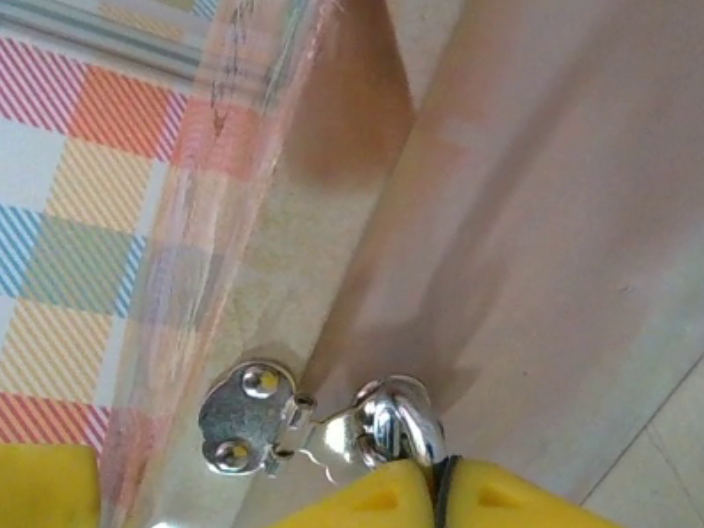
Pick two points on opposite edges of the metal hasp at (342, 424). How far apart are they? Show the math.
Physical span ≈ 3.5 cm
Opposite edges: (201, 413), (441, 432)
Span in pixels = √((441 - 201)² + (432 - 413)²) = 241 px
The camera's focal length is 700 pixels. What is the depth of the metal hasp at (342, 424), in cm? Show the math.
Depth = focal length · physical span / span in pixels = 700 · 3.5 / 241 = 10.2 cm
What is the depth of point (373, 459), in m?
0.105
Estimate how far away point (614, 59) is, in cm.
8.6
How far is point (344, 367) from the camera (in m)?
0.103
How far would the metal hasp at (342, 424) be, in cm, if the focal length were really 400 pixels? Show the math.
Depth = focal length · physical span / span in pixels = 400 · 3.5 / 241 = 5.8 cm
